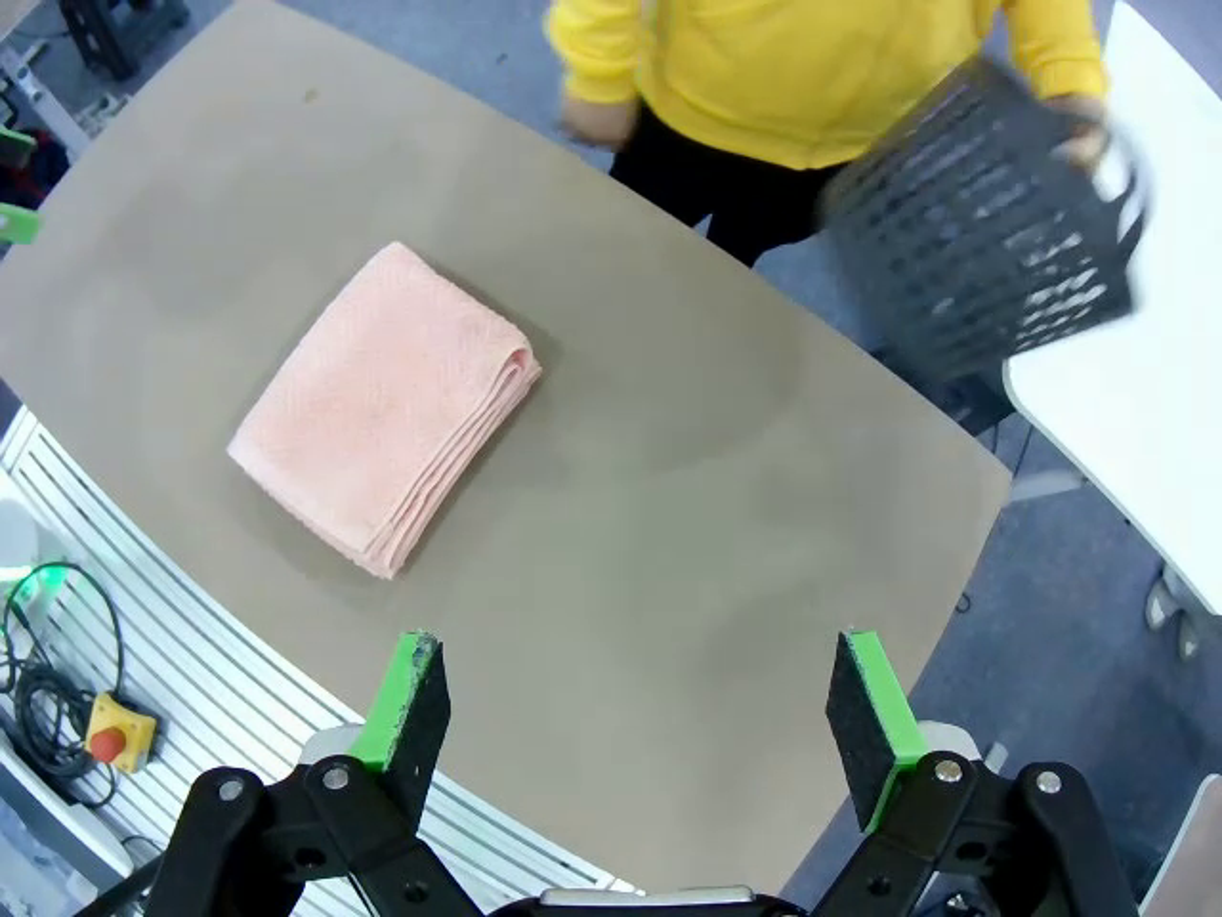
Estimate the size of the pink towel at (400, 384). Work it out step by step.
Actual span ≈ 24.6 cm
Opposite edges: (301, 521), (465, 295)
Apparent span = √((465 - 301)² + (521 - 295)²) = 279 px
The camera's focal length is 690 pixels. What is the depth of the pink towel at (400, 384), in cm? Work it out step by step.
Distance = focal length · actual span / apparent span = 690 · 24.6 / 279 = 60.8 cm
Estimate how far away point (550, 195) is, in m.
0.698
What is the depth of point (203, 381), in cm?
62.6
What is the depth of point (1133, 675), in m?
1.629
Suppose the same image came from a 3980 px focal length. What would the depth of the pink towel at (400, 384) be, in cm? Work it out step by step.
Distance = focal length · actual span / apparent span = 3980 · 24.6 / 279 = 350.9 cm
